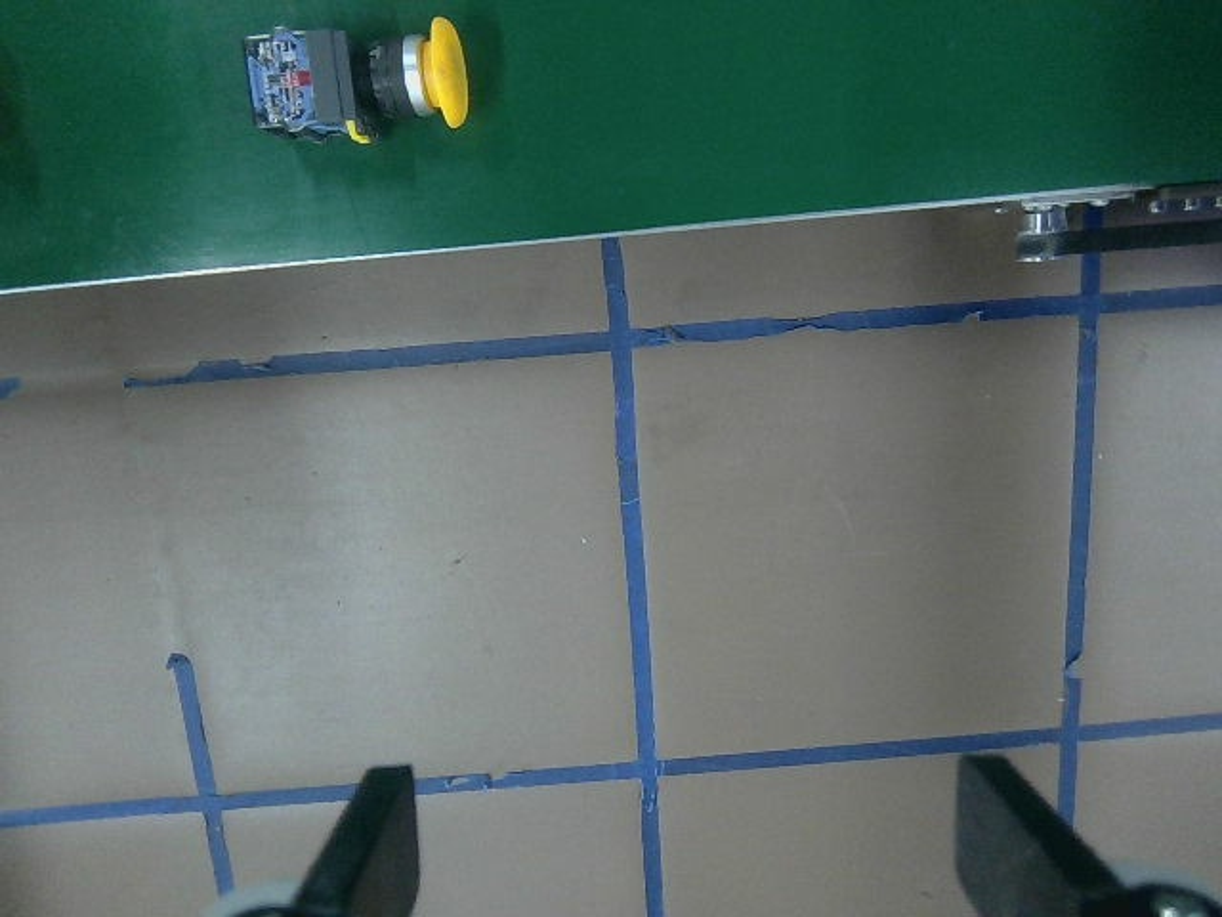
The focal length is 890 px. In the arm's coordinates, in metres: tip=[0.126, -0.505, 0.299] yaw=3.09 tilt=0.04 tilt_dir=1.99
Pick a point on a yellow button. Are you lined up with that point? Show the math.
Yellow button: pixel (354, 79)
Spot straight below the gripper: (627, 483)
Offset right in the image ≈ -0.104 m
Offset up in the image ≈ 0.176 m
Image right, in the arm's axes = (cos(yaw), sin(yaw)) = (cos(3.09), sin(3.09)) = (-0.999, 0.052)
Image up, in the arm's axes = (-sin(yaw), cos(yaw)) = (-0.052, -0.999)
Move = offset right × image right + offset up × image up = -0.104 × (-0.999, 0.052) + 0.176 × (-0.052, -0.999) = (0.095, -0.181) m
Goal = tip + move = (0.126, -0.505) + (0.095, -0.181) = (0.221, -0.686) m
Length of the move = √(0.095² + (-0.181)²) = 0.204 m
Lined up (within 0.02 m)? 0.204 ≥ 0.02, so no
